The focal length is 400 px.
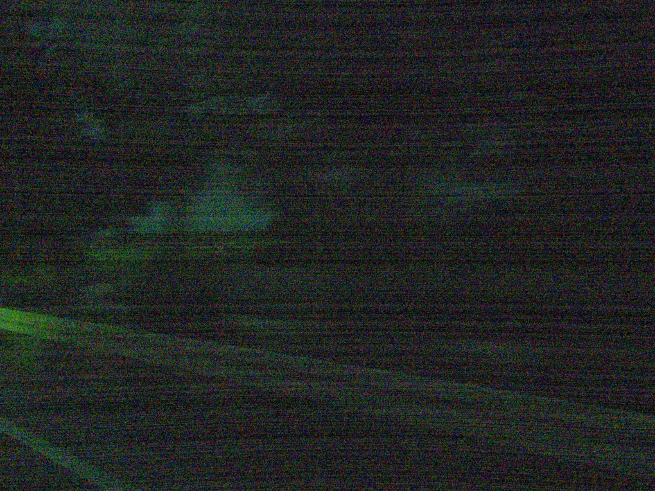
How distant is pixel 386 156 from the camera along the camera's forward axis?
5.13 meters

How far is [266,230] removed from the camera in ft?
172

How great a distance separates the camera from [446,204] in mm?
5244

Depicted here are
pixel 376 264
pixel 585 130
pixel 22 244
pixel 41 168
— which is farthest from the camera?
pixel 22 244

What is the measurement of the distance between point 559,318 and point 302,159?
4.72m

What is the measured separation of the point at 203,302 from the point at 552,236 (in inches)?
273

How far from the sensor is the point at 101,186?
12641mm

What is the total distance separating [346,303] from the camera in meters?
5.16

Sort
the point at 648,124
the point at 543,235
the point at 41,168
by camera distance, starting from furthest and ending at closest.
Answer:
the point at 41,168, the point at 543,235, the point at 648,124

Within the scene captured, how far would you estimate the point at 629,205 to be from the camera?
11.9 ft

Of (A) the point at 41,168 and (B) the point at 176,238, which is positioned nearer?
(B) the point at 176,238

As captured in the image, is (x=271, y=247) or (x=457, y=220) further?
(x=271, y=247)

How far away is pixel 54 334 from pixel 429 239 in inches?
199

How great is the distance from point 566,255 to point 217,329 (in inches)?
233

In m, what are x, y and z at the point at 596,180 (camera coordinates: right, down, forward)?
(3.04, -0.71, 4.42)

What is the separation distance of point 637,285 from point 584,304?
541 mm

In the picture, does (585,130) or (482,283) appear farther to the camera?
(482,283)

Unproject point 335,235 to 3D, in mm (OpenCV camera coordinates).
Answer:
(112, -123, 5458)

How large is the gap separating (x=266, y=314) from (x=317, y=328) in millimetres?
3306

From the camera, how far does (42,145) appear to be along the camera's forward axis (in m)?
11.2

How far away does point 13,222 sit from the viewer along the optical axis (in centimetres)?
1193

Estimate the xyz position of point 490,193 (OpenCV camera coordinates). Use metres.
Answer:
(2.02, -0.61, 4.89)

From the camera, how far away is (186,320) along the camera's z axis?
7985 mm
